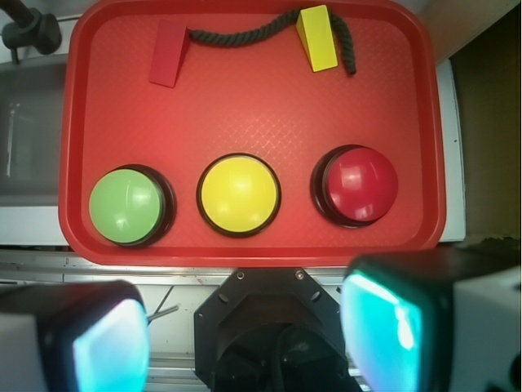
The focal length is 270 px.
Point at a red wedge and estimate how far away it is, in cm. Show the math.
Position in the image: (169, 54)
Opposite edges: (163, 85), (175, 23)
Size in pixels = √((175 - 163)² + (85 - 23)²) = 63 px
Physical size ≈ 6.4 cm
Distance from the camera = focal length · physical size / size in pixels = 270 · 6.4 / 63 = 27.4 cm
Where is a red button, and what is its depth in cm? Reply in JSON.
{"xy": [356, 184], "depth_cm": 25.2}
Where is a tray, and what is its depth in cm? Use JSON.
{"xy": [245, 114], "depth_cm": 28.6}
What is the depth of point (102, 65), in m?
0.285
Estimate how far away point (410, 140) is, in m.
0.292
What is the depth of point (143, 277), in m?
0.274
